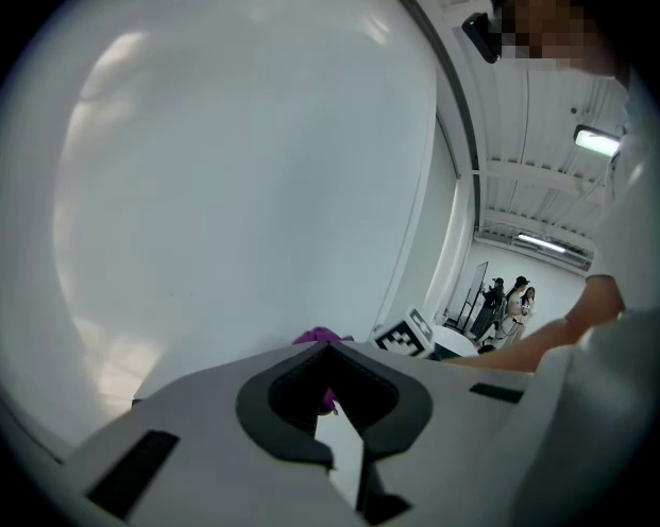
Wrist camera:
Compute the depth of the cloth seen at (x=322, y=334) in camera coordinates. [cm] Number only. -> 28.0
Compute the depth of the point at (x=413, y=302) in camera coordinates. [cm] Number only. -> 166.7
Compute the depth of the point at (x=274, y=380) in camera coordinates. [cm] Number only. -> 5.5
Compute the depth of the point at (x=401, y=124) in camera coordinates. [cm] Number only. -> 41.8
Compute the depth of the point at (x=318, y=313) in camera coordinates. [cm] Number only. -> 40.6
